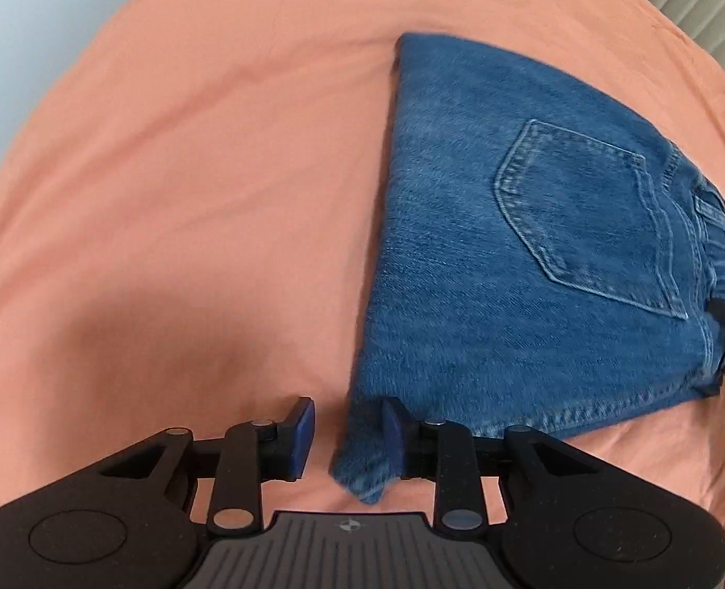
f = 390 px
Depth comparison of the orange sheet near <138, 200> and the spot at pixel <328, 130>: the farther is the spot at pixel <328, 130>.
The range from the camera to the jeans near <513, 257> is 0.18 m.
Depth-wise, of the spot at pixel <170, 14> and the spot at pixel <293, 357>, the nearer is the spot at pixel <293, 357>.
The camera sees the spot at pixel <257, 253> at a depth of 0.18 m.
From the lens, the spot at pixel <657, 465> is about 0.19 m away.
